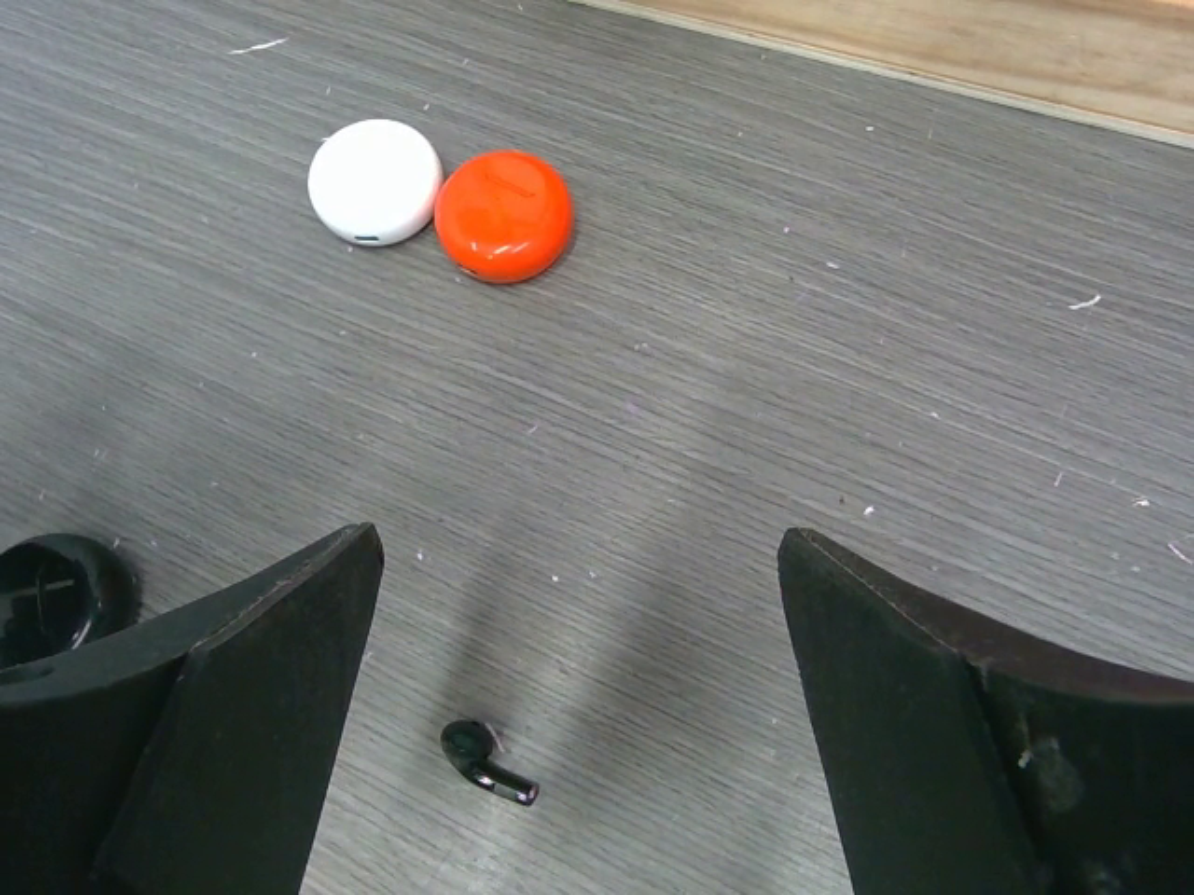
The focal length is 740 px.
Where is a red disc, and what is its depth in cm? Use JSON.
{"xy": [504, 215], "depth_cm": 25.4}
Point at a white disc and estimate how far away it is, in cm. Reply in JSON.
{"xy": [375, 181], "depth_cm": 26.6}
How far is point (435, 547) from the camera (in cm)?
23.8
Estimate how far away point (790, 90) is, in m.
0.288
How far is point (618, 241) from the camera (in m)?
0.270
